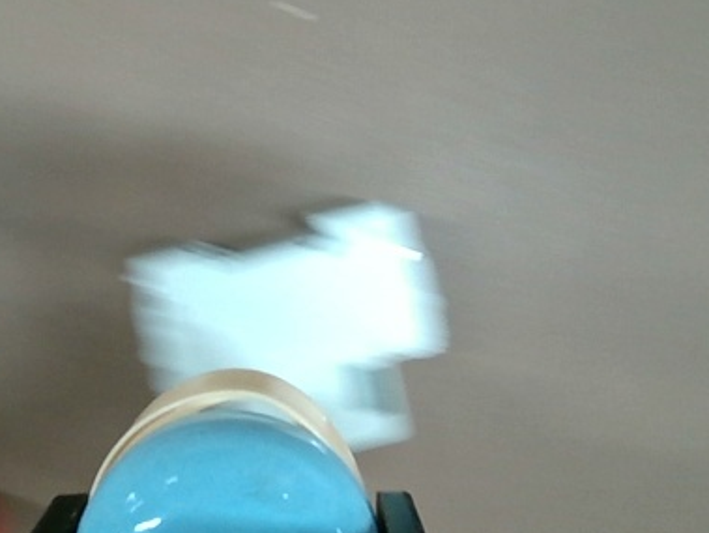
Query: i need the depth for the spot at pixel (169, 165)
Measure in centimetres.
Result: 23.0 cm.
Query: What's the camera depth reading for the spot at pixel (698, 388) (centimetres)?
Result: 26.7 cm.
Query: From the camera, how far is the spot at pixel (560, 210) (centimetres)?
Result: 25.2 cm.
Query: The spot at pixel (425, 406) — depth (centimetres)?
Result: 25.3 cm.
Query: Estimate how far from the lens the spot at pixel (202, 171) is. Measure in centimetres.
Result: 23.2 cm.
